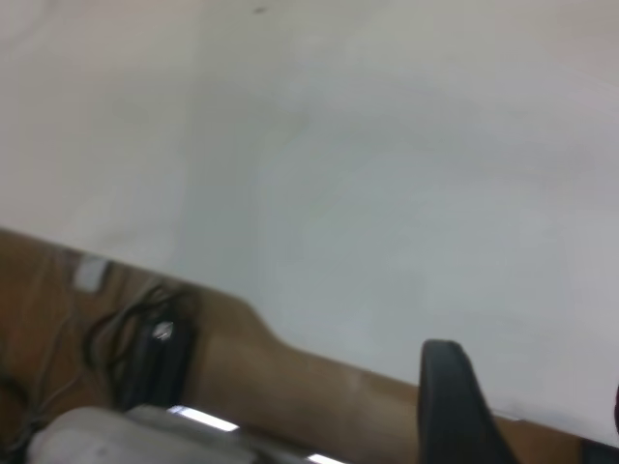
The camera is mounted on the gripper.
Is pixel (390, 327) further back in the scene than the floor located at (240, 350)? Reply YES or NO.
NO
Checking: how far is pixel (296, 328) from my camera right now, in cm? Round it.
44
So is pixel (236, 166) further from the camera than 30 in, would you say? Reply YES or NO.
NO
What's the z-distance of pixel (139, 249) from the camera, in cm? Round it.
49
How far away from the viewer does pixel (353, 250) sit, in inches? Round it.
18
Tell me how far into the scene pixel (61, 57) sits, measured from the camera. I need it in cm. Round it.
55
